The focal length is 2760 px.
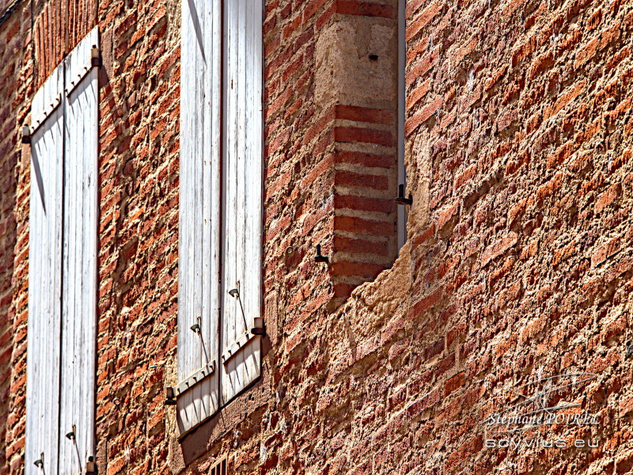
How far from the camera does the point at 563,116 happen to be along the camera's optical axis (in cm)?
870

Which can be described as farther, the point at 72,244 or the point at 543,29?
the point at 72,244

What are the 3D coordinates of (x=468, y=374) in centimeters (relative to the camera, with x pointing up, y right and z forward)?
(-46, 51, 923)

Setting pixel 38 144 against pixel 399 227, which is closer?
pixel 399 227

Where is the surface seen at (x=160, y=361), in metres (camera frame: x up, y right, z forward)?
(-0.61, -0.77, 13.57)

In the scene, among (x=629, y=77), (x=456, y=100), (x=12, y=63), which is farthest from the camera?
(x=12, y=63)

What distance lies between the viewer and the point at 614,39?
842 centimetres

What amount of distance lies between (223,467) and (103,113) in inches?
145

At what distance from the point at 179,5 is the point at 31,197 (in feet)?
9.86

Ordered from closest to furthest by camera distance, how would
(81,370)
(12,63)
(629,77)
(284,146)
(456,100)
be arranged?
(629,77) < (456,100) < (284,146) < (81,370) < (12,63)

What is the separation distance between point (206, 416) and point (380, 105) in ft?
6.69

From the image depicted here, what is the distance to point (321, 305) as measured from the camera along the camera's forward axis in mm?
11054

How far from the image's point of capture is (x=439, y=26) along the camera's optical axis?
1013 cm

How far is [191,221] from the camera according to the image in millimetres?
13263

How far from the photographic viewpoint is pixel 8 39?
1850cm

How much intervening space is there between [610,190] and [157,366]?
18.6 ft

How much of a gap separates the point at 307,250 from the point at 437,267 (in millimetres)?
1694

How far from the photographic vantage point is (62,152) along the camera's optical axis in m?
16.1

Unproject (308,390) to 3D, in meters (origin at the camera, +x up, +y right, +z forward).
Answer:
(-0.61, -0.03, 11.09)

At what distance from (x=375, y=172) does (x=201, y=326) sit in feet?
6.26

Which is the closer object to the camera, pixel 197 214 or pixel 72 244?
pixel 197 214

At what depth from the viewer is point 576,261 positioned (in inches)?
331

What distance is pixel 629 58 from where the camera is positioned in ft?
27.2
